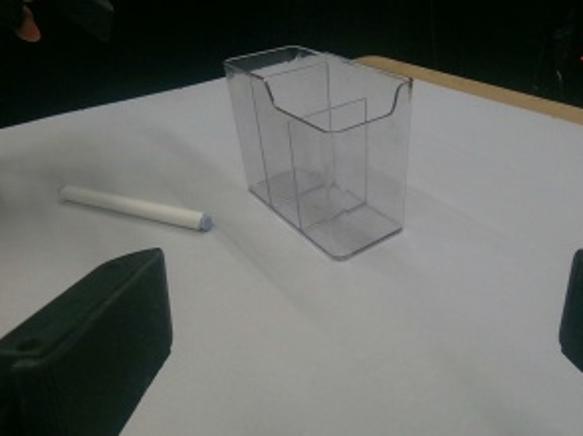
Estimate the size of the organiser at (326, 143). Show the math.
Physical size: about 13.2 cm
Opposite edges: (311, 241), (319, 53)
Apparent size = sqrt((319 - 311)^2 + (241 - 53)^2) = 188 px
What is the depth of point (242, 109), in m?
0.295
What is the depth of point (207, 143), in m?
0.436
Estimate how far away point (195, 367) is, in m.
0.211
